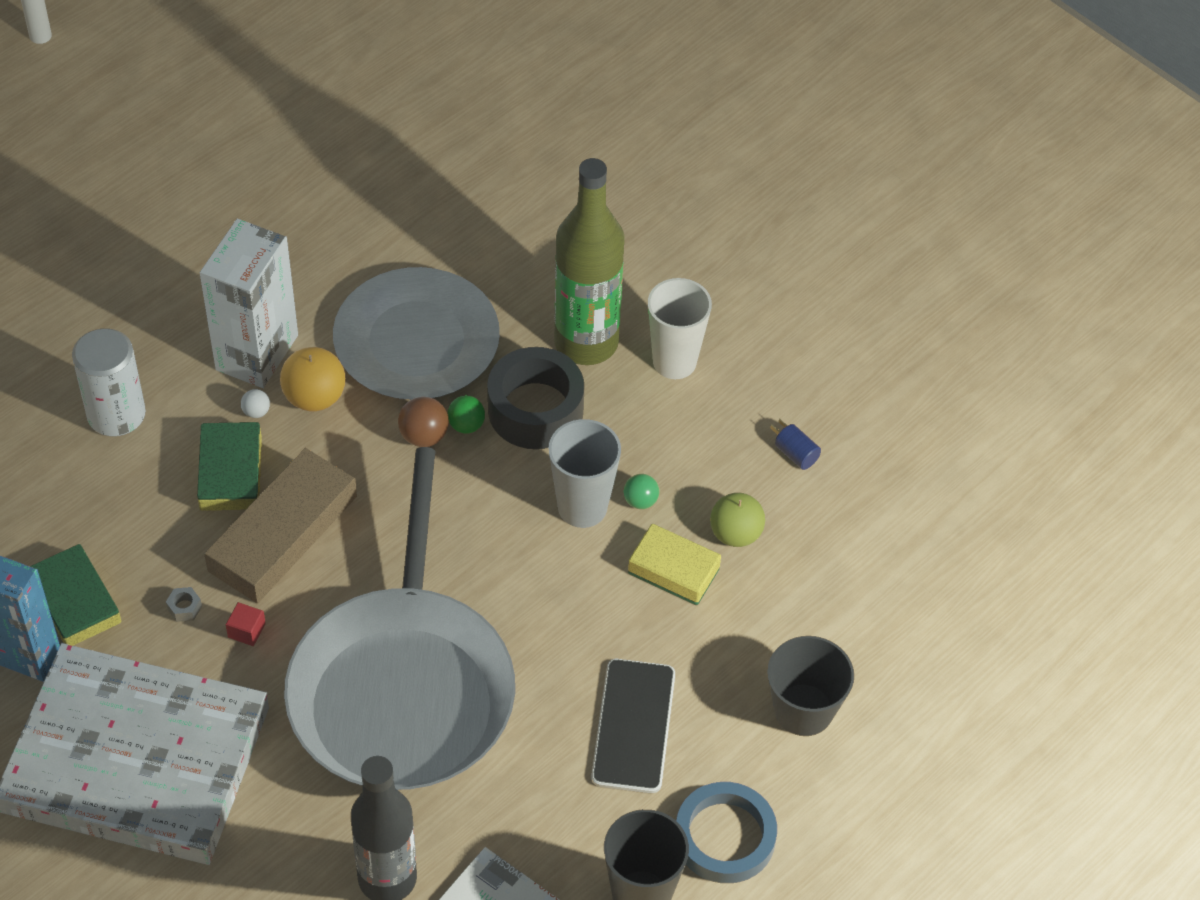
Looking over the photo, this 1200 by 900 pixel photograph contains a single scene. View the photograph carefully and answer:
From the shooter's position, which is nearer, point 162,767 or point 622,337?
point 162,767

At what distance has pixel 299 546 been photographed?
2.713m

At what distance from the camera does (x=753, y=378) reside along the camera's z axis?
288.9 centimetres

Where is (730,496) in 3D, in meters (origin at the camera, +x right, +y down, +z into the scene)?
(0.143, 0.051, 2.732)

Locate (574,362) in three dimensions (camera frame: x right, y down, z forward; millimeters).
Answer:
(-29, -100, 2835)

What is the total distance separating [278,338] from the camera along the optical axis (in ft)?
9.345

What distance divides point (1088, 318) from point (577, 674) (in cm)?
77.9

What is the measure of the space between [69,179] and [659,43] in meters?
0.763

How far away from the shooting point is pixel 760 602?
2.716 m

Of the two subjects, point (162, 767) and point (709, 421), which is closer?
point (162, 767)

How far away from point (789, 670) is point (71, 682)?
0.751 metres

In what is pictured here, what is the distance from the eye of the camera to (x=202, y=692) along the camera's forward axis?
2.594m

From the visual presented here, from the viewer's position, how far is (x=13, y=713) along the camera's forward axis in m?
2.612

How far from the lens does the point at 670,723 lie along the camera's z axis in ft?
8.620

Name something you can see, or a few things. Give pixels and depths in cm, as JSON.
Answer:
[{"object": "cup", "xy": [809, 683], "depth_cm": 265.1}, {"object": "ball", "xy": [423, 421], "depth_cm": 277.8}]

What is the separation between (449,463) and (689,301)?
1.088 ft

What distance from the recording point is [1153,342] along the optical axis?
293.6 centimetres
